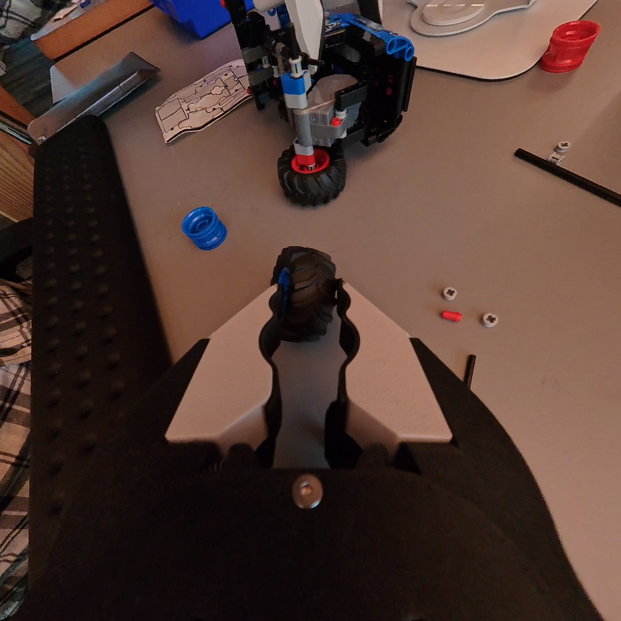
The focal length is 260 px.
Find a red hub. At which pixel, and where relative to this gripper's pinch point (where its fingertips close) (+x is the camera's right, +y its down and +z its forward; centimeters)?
(569,47), offset (20.5, -19.4, 5.4)

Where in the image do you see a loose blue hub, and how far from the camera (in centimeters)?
[204,228], 22.4 centimeters

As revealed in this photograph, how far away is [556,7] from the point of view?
25.0 cm

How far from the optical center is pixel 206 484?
5.0cm

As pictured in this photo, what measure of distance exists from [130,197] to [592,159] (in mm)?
409

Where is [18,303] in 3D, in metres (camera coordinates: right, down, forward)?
(-0.287, -0.007, 0.256)

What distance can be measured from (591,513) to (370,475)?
13.7 cm

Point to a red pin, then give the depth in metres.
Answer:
[452, 315], 0.155 metres

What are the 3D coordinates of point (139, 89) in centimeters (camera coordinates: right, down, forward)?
(-26.1, -33.6, 39.7)

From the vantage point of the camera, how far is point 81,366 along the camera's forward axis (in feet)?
0.594

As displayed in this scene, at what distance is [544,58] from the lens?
22.4cm

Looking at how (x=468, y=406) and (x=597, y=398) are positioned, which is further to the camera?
(x=597, y=398)

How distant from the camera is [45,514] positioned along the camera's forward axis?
145mm

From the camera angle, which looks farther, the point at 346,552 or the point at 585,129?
the point at 585,129

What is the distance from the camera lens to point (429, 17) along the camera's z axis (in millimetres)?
277

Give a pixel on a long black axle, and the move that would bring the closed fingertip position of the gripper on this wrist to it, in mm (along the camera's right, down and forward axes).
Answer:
(568, 176), offset (174, -76, 24)

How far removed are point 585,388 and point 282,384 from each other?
0.525 feet

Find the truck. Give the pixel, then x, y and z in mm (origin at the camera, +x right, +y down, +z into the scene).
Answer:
(336, 84), at (17, -153, 176)

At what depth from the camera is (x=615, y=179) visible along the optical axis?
0.172 m

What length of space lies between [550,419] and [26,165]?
94.0 centimetres

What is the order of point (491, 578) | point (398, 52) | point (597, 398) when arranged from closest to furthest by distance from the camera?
1. point (491, 578)
2. point (597, 398)
3. point (398, 52)

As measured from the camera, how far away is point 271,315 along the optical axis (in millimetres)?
105

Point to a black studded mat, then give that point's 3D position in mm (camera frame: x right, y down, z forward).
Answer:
[80, 268], at (-197, -36, 223)
